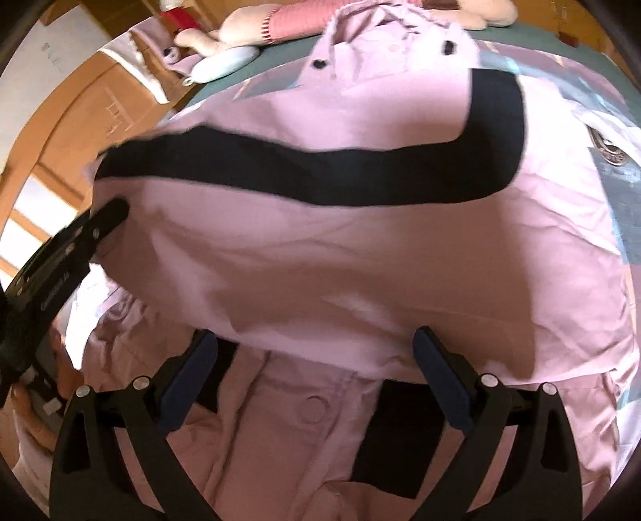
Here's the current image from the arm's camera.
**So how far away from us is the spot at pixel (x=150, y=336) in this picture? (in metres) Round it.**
Maybe 0.19 m.

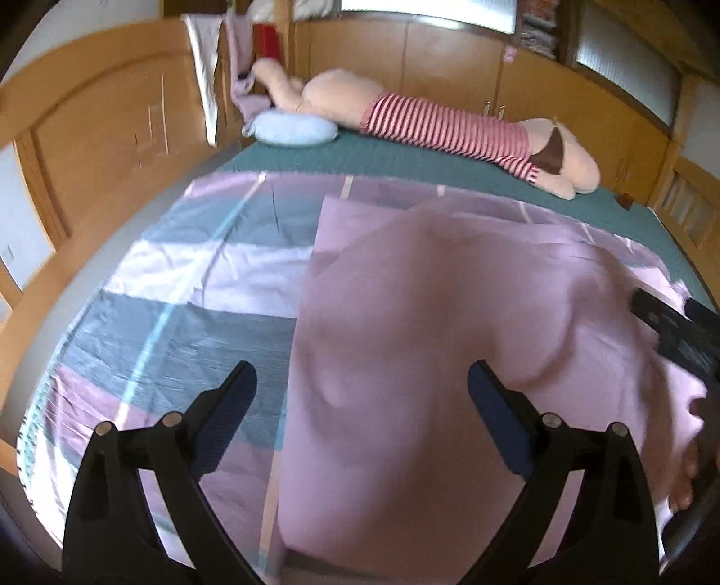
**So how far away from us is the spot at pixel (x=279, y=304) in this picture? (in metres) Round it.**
Maybe 0.34 m.

